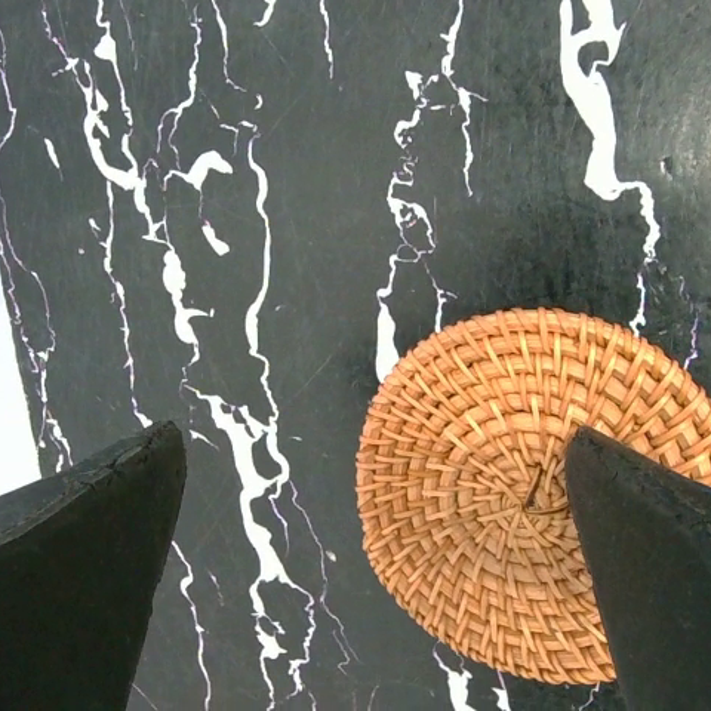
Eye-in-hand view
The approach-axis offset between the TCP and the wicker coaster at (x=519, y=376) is 1.4 cm.
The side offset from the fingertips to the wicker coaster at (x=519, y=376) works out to 3.5 cm right.
